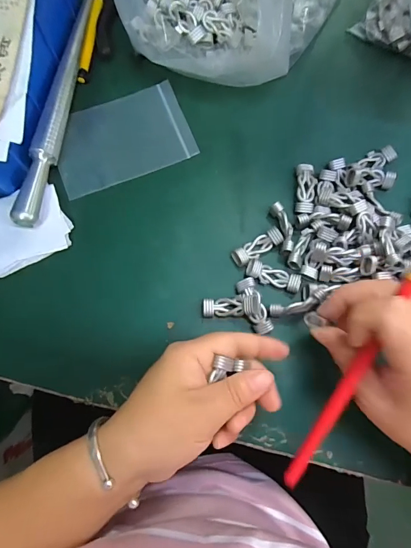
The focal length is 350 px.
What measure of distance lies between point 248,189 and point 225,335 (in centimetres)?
14.1

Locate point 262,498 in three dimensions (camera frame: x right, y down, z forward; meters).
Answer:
(0.054, 0.211, 0.326)

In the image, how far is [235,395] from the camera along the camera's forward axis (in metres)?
0.216

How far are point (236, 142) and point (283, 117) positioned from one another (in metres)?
0.051

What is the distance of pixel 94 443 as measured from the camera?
0.680ft

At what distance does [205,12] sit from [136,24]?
0.196ft

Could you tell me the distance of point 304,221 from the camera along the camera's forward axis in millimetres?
290

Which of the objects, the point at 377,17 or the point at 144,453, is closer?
the point at 144,453

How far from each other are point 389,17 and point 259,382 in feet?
1.187

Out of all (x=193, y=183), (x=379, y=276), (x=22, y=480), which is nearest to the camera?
(x=22, y=480)

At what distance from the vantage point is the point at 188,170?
0.309 metres

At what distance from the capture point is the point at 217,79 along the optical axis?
1.015ft

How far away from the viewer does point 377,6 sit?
33.5 cm

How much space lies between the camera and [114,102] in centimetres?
32.7

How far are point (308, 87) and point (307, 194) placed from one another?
4.43 inches

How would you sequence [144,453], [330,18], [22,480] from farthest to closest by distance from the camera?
[330,18]
[22,480]
[144,453]

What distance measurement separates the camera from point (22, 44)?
0.228 meters

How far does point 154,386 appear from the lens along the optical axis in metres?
0.213

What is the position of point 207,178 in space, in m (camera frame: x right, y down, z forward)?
(0.002, -0.086, 0.309)

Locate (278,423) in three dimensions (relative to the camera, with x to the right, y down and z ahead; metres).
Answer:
(0.056, 0.116, 0.269)

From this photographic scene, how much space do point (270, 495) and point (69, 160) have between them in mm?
363

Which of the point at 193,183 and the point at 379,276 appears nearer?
the point at 379,276

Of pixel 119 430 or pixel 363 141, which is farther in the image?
pixel 363 141
